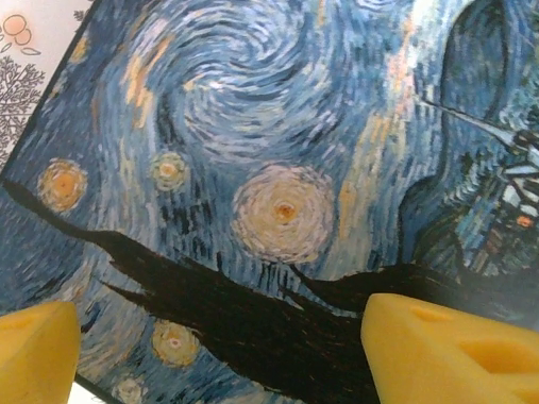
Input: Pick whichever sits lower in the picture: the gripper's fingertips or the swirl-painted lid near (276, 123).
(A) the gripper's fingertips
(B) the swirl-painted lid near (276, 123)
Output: A
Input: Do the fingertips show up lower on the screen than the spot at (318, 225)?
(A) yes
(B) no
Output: A
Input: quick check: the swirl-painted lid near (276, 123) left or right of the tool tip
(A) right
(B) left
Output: A
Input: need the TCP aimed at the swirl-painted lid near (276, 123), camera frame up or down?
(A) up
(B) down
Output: A
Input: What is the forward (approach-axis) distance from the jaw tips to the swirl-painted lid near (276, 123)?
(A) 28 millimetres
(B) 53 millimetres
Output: A
